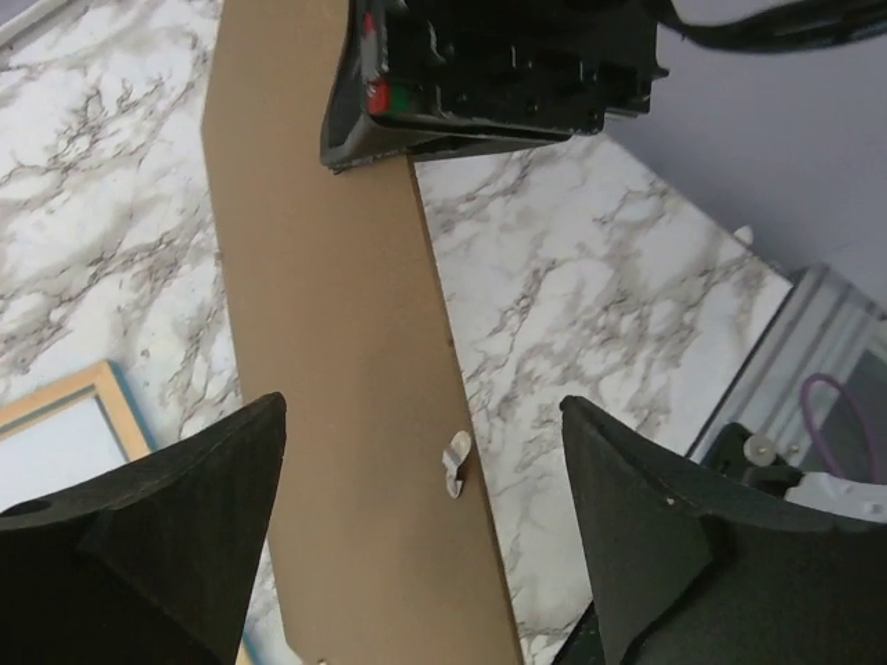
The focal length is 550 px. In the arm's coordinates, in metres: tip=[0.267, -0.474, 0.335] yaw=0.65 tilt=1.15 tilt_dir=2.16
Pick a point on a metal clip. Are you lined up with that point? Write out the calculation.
Metal clip: pixel (458, 450)
Spot straight below the gripper: (417, 416)
Error right in the image ≈ 0.010 m
Error up in the image ≈ -0.011 m
Image right, in the arm's axes = (cos(yaw), sin(yaw)) = (cos(0.65), sin(0.65)) = (0.796, 0.605)
Image up, in the arm's axes = (-sin(yaw), cos(yaw)) = (-0.605, 0.796)
Move = error right × image right + error up × image up = 0.010 × (0.796, 0.605) + (-0.011) × (-0.605, 0.796) = (0.015, -0.003) m
Goal = tip + move = (0.267, -0.474) + (0.015, -0.003) = (0.282, -0.477) m
Length of the move = √(0.015² + (-0.003)²) = 0.015 m
Lined up (within 0.02 m)? 0.015 < 0.02, so yes
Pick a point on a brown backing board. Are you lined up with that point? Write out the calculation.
Brown backing board: pixel (390, 574)
Spot straight below the gripper: (417, 416)
Error right in the image ≈ -0.004 m
Error up in the image ≈ -0.052 m
Image right, in the arm's axes = (cos(yaw), sin(yaw)) = (cos(0.65), sin(0.65)) = (0.796, 0.605)
Image up, in the arm's axes = (-sin(yaw), cos(yaw)) = (-0.605, 0.796)
Move = error right × image right + error up × image up = -0.004 × (0.796, 0.605) + (-0.052) × (-0.605, 0.796) = (0.028, -0.044) m
Goal = tip + move = (0.267, -0.474) + (0.028, -0.044) = (0.295, -0.518) m
Length of the move = √(0.028² + (-0.044)²) = 0.052 m
Lined up (within 0.02 m)? 0.052 ≥ 0.02, so no
